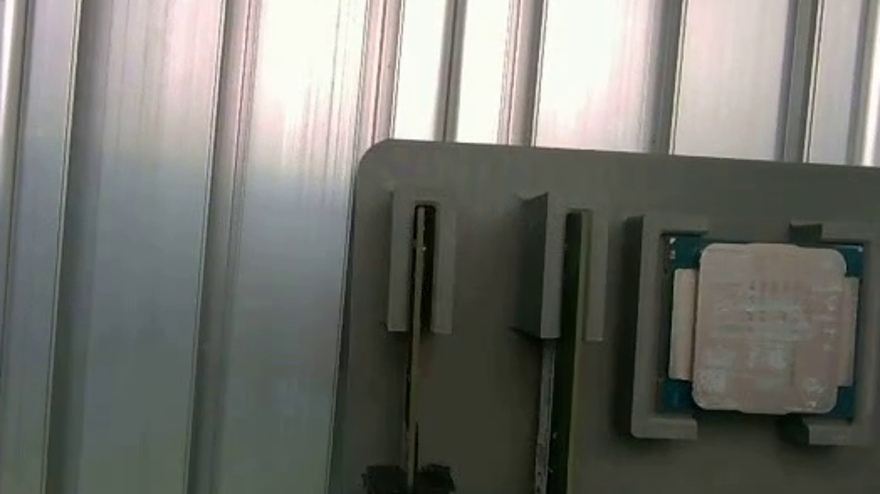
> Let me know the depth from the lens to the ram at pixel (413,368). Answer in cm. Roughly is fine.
15
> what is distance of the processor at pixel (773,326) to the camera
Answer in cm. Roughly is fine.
16
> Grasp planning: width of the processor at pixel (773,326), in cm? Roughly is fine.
5
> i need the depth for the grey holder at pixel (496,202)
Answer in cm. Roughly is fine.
17
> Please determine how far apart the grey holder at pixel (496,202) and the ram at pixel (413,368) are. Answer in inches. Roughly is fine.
2
